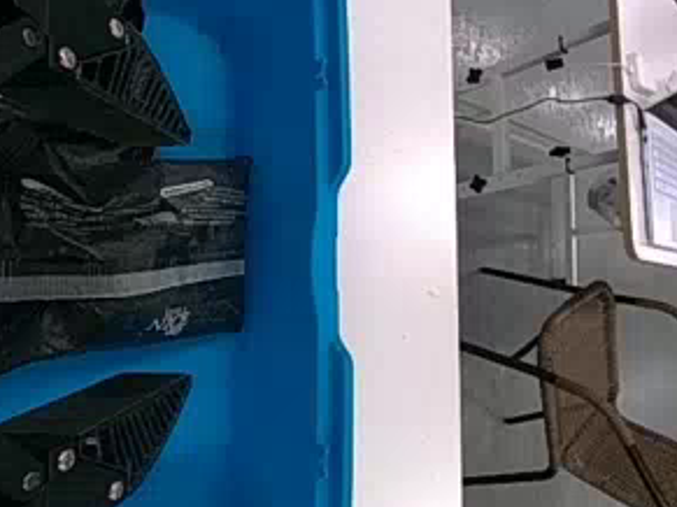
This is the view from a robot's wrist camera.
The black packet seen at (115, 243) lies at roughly 22.1 centimetres from the camera.
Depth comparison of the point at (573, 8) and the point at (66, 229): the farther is the point at (573, 8).
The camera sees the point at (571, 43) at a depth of 104.0 centimetres.
